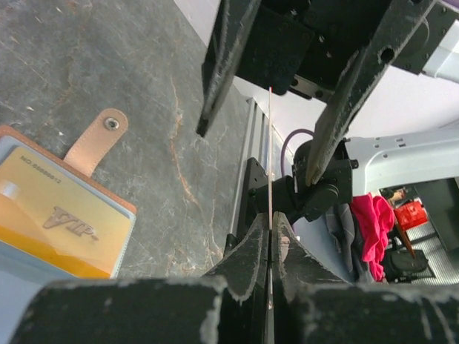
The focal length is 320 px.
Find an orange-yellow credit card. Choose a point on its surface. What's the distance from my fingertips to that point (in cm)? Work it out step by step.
Where the fingertips would meet: at (270, 219), depth ≈ 14.9 cm
Orange-yellow credit card: at (30, 207), depth ≈ 17.9 cm
Ahead = object depth − fingertip depth = 17.9 − 14.9 = 3.0 cm
Right of the fingertips ≈ -13.6 cm
Down from the fingertips ≈ -0.2 cm
Total distance = √(ahead² + right² + down²) = √(3.0² + (-13.6)² + (-0.2)²) = 13.9 cm
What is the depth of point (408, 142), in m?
0.387
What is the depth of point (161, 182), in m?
0.311
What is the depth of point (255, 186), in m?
0.476
